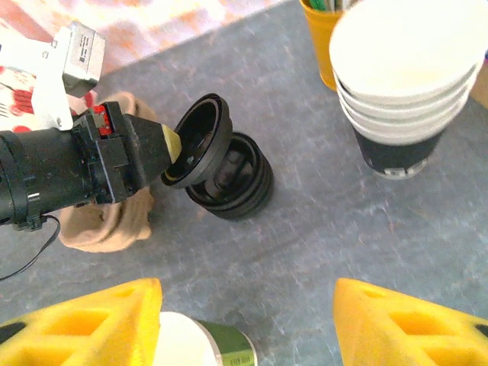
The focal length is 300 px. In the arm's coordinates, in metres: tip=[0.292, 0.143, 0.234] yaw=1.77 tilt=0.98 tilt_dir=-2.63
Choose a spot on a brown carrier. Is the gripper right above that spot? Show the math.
Brown carrier: pixel (107, 224)
Going straight down, the gripper lands at: (347, 313)
Gap right in the image ≈ -0.229 m
Gap up in the image ≈ 0.089 m
Image right, in the arm's axes = (cos(yaw), sin(yaw)) = (cos(1.77), sin(1.77)) = (-0.198, 0.980)
Image up, in the arm's axes = (-sin(yaw), cos(yaw)) = (-0.980, -0.198)
Move = gap right × image right + gap up × image up = -0.229 × (-0.198, 0.980) + 0.089 × (-0.980, -0.198) = (-0.042, -0.242) m
New position = tip + move = (0.292, 0.143) + (-0.042, -0.242) = (0.250, -0.099) m
Length of the move = √((-0.042)² + (-0.242)²) = 0.246 m
Lined up (within 0.02 m)? 0.246 ≥ 0.02, so no
